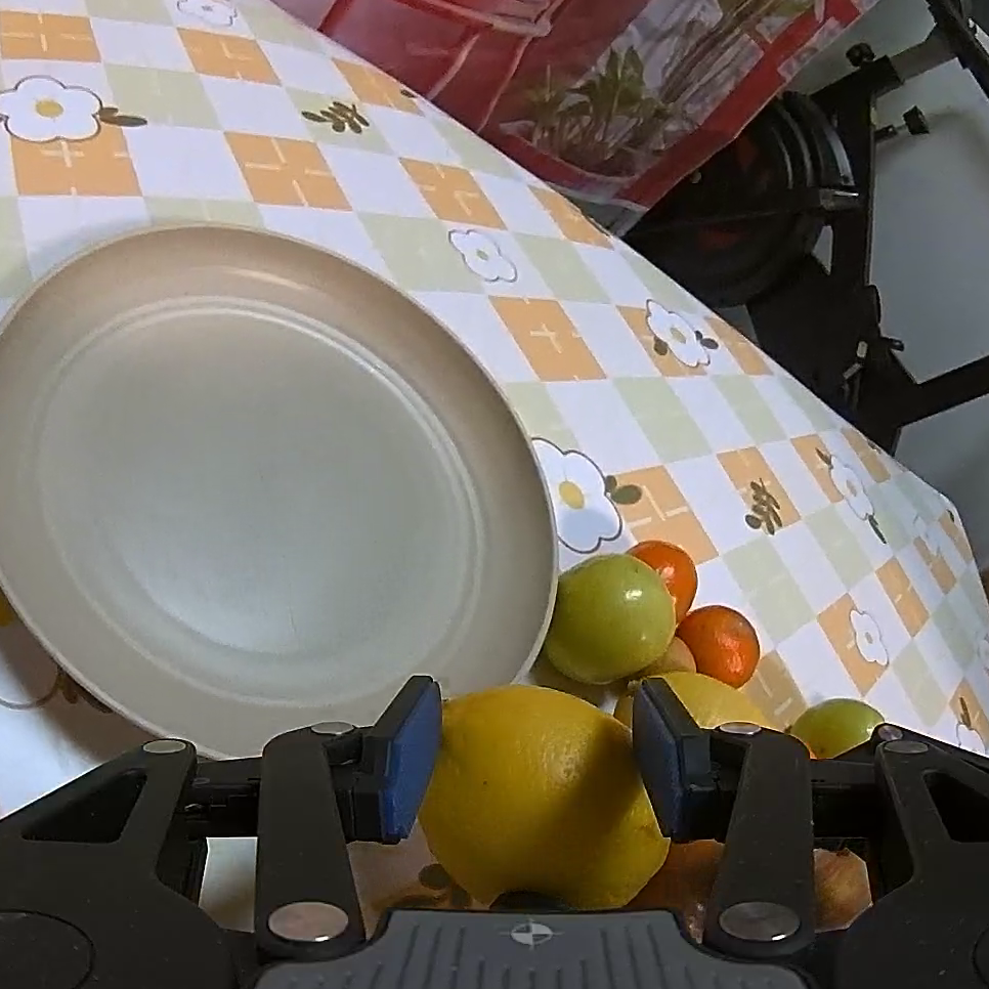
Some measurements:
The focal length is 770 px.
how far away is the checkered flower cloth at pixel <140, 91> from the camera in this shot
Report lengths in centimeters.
29.8 cm
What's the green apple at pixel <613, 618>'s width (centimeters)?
4.3 cm
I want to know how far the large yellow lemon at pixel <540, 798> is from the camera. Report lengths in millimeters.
146 mm
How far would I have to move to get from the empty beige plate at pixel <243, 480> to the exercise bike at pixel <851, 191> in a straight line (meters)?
1.325 m
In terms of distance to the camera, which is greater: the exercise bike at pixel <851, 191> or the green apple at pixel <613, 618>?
The exercise bike
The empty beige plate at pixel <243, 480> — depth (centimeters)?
23.4 cm
